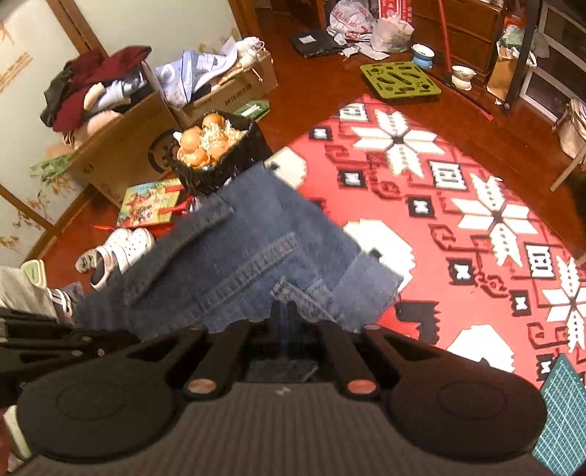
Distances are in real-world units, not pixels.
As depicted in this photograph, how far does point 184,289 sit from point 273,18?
8.219 feet

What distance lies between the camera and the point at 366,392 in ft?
0.170

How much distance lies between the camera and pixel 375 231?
0.718ft

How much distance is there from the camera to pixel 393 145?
0.837 ft

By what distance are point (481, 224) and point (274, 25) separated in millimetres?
2257

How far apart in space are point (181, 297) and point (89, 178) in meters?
0.936

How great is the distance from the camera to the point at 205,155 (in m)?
0.714

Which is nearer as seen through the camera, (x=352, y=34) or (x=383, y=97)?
(x=383, y=97)

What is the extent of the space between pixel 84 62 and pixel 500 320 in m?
1.264

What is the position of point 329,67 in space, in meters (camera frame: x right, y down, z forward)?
(0.246, -0.902, 1.197)

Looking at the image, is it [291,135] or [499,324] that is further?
[291,135]

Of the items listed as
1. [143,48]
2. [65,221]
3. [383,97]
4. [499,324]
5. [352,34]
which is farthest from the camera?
[352,34]

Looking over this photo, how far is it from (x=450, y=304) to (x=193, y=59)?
1.183 m

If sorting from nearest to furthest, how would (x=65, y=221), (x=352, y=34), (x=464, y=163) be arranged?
(x=464, y=163), (x=65, y=221), (x=352, y=34)

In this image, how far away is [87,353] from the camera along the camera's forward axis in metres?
0.128

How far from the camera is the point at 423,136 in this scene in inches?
9.95

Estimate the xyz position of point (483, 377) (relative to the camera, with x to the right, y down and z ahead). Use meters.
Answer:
(0.050, 0.034, 0.047)

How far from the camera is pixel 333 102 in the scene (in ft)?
3.467

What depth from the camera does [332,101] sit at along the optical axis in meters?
1.059

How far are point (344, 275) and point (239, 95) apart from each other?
43.87 inches

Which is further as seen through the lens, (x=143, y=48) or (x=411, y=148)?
(x=143, y=48)

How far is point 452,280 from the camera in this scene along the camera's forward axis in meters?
0.187

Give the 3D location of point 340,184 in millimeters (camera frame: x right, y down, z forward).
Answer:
(53, -53, 246)
